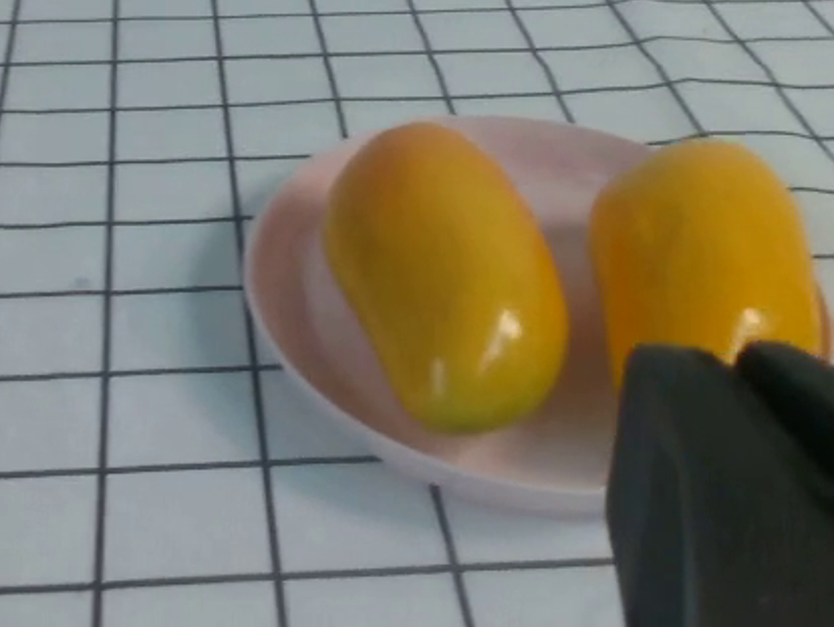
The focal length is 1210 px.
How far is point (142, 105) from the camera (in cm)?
51.9
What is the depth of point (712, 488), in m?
0.084
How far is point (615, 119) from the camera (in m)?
0.505
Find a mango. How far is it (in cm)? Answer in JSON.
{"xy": [438, 257], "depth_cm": 35.5}
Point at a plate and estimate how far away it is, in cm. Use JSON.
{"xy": [540, 464], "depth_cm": 35.2}
